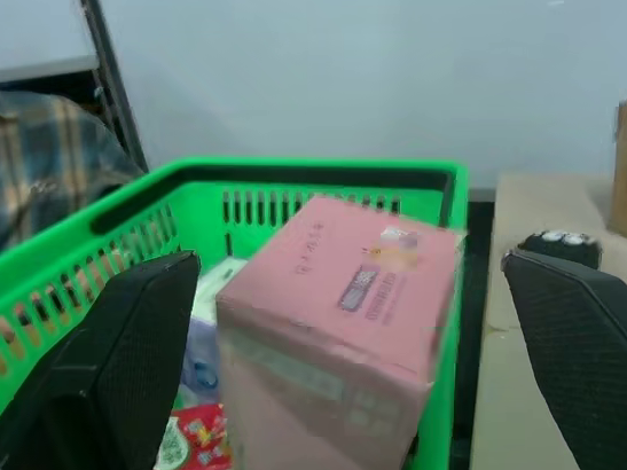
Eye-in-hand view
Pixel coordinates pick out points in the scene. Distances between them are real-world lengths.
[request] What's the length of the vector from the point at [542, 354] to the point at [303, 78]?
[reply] 30.6 in.
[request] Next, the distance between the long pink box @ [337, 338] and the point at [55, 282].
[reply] 10.4 in.
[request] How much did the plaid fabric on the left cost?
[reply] The photo gives no way to tell what the plaid fabric cost.
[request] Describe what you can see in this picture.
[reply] A pink box is in front of the camera, between two dark gripper fingers, with a bright green slotted basket holding some other packages behind it. To the right is a light beige surface with a small black object on it. A plain pale wall fills the background, and some plaid fabric shows at the left.
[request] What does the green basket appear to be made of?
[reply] It looks like it is made of plastic.
